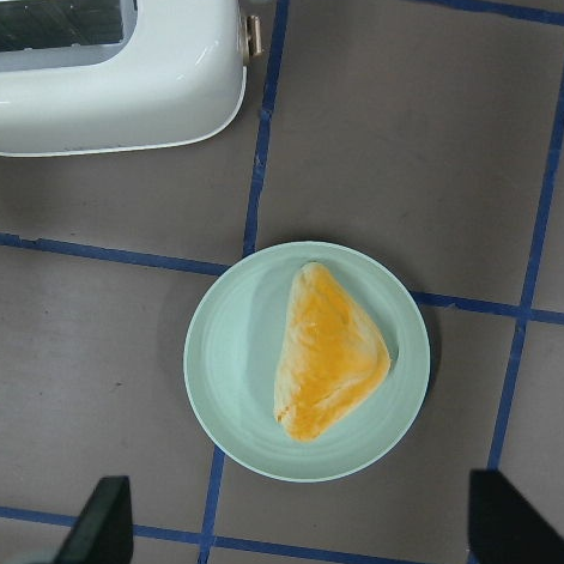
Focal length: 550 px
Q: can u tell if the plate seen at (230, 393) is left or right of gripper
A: Left
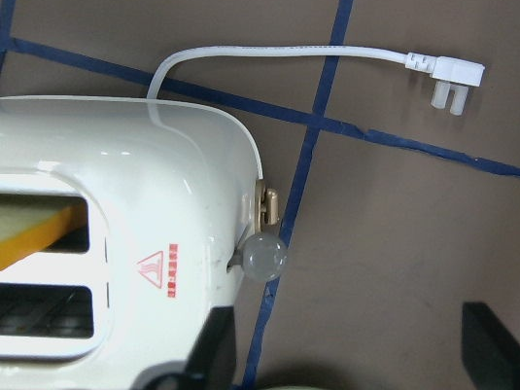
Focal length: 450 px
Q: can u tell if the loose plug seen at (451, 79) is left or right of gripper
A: Right
